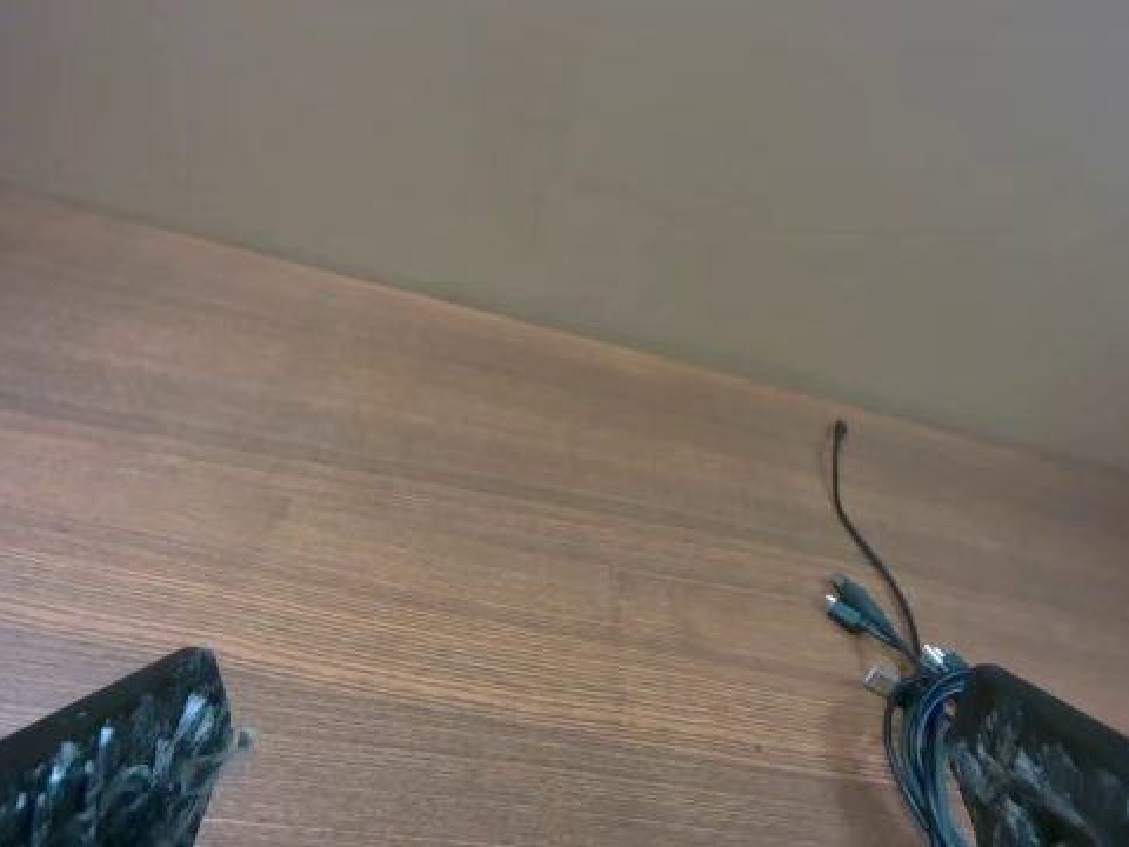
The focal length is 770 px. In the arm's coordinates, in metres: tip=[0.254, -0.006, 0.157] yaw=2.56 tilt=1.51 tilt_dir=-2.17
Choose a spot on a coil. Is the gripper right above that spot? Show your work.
Coil: at (918, 721)
Spot straight below the gripper: below the image
Gap right in the image ~ 0.182 m
Gap up in the image ~ 0.153 m
Image right, in the arm's axes = (cos(yaw), sin(yaw)) = (cos(2.56), sin(2.56)) = (-0.836, 0.549)
Image up, in the arm's axes = (-sin(yaw), cos(yaw)) = (-0.549, -0.836)
Move = gap right * image right + gap up * image up = 0.182 * (-0.836, 0.549) + 0.153 * (-0.549, -0.836) = (-0.236, -0.028) m
Goal = tip + move = (0.254, -0.006) + (-0.236, -0.028) = (0.018, -0.034) m
Distance to move = sqrt((-0.236)**2 + (-0.028)**2) = 0.238 m
Lined up (within 0.02 m)? 0.238 >= 0.02, so no
